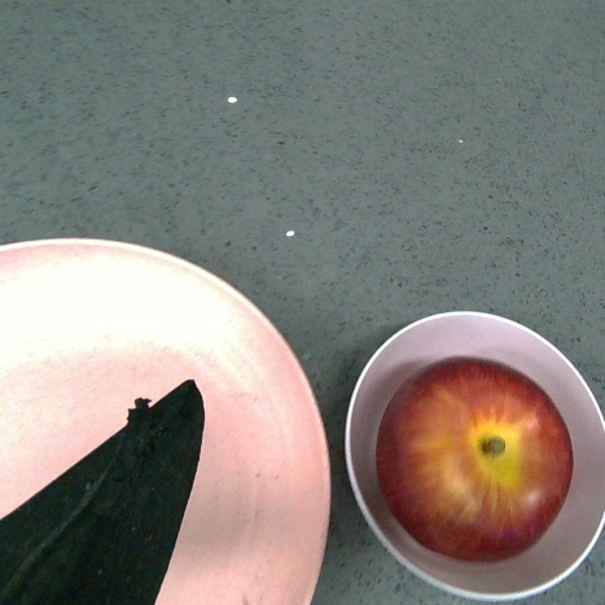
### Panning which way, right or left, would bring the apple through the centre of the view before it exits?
right

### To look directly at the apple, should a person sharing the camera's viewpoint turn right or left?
right

